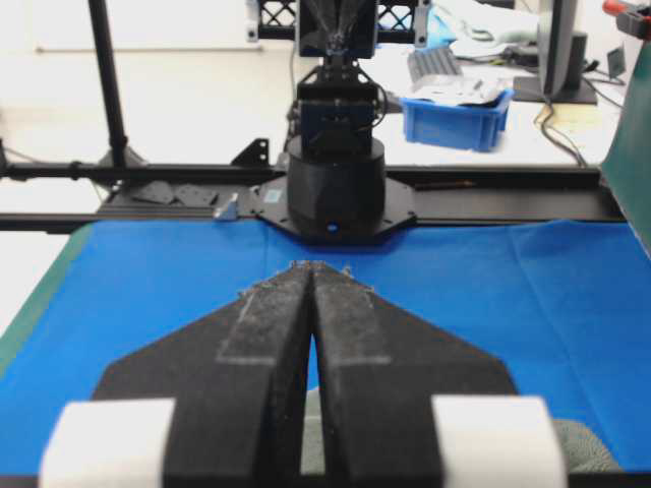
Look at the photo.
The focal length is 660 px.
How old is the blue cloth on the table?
The photo can't show how old the cloth is.

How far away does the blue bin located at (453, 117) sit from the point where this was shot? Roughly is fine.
1.07 m.

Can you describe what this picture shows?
A dark two-fingered gripper with white patches reaches over a table covered in blue cloth, with a greyish-green cloth under it and a black robot base mounted on a metal frame behind.

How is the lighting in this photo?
The scene is brightly lit, and the background looks especially bright.

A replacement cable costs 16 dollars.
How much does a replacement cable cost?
16 dollars

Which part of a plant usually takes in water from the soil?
The roots

